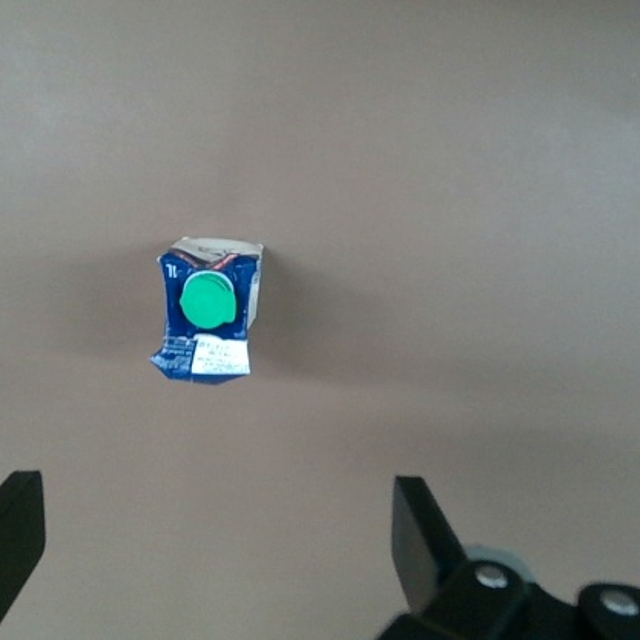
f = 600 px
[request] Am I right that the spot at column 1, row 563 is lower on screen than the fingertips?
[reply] yes
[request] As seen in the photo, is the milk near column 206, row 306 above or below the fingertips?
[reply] above
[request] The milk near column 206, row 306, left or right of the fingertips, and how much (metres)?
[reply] 0.021 to the left
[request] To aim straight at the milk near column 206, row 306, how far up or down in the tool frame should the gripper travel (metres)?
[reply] 0.018 up
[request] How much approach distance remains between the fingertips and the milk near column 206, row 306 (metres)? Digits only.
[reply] 0.195
